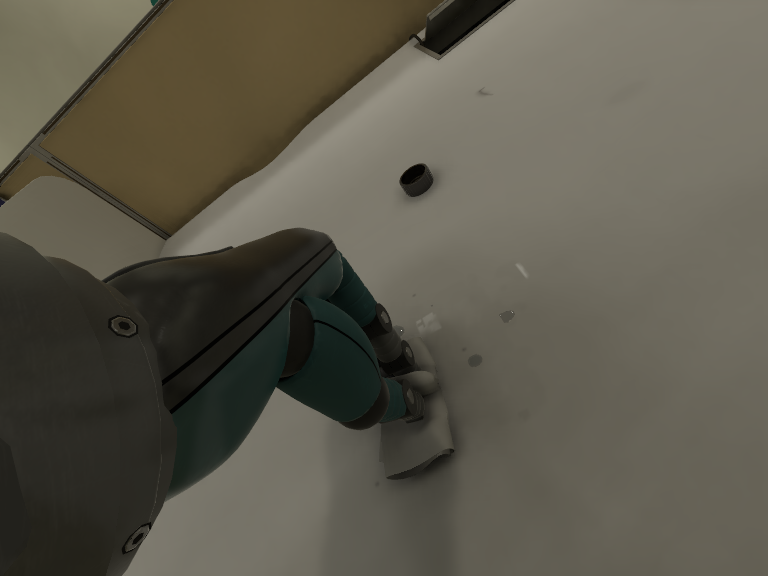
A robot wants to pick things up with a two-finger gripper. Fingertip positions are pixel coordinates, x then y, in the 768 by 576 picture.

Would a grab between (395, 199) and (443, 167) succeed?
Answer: Yes

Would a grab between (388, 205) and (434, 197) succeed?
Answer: No

